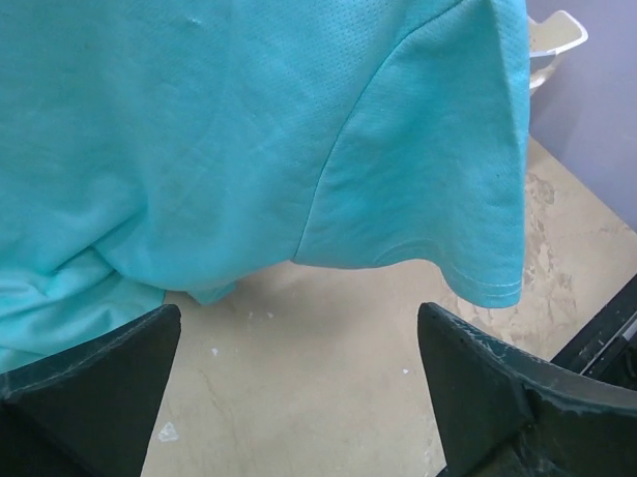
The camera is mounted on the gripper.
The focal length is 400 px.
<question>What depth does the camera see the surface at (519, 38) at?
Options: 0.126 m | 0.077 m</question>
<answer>0.126 m</answer>
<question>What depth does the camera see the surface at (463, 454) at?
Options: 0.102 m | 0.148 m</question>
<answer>0.102 m</answer>
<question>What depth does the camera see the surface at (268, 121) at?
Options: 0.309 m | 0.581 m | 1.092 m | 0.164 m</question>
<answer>0.164 m</answer>
